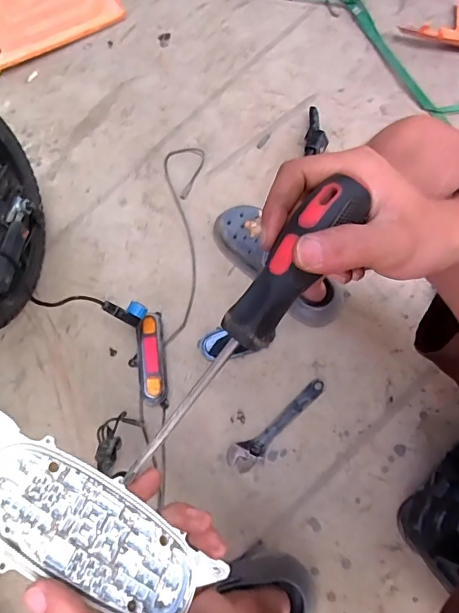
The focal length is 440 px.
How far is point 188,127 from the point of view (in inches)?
37.36

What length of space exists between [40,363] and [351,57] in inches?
36.33

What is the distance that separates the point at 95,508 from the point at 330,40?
106.9cm

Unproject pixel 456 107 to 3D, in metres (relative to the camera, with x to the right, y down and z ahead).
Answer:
(0.478, -0.421, 0.909)

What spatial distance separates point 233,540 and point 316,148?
0.703 metres

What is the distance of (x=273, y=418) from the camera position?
727mm

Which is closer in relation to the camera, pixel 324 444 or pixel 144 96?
pixel 324 444

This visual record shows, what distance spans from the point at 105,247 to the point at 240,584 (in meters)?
0.596

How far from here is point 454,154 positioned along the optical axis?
336 millimetres

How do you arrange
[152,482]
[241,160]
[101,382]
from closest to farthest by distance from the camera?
[152,482], [101,382], [241,160]

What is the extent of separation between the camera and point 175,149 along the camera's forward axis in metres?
0.928

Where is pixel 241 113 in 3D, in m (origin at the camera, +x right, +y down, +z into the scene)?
(0.025, -0.419, 0.938)

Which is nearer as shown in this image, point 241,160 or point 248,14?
point 241,160

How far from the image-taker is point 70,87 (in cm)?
101.3

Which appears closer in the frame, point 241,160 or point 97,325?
point 97,325

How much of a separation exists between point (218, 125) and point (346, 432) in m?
0.665

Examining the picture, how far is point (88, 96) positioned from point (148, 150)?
21.6cm

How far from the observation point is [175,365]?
2.530ft

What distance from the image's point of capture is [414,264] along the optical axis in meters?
0.241

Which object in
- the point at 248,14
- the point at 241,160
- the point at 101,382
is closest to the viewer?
the point at 101,382

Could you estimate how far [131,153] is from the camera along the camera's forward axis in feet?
3.081

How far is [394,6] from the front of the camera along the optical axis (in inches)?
40.60

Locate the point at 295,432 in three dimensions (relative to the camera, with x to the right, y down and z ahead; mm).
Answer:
(103, 196, 714)
